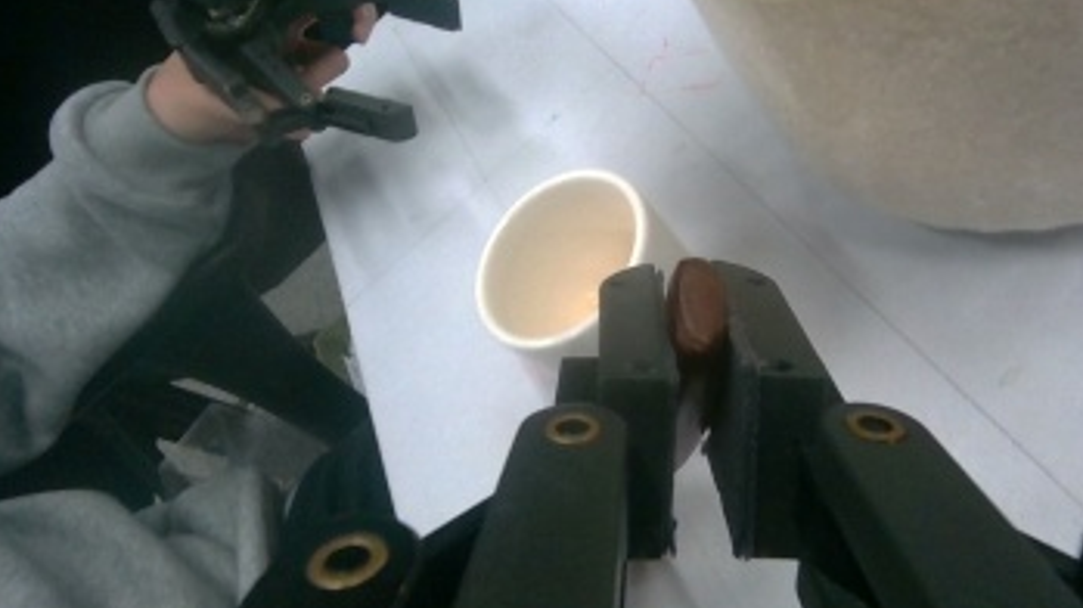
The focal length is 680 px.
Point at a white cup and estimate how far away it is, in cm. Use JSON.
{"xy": [566, 259], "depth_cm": 24.0}
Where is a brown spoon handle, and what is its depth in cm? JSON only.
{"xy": [696, 311], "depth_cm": 9.5}
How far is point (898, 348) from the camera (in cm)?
21.2
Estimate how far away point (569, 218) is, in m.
0.23
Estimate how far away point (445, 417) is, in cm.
29.9
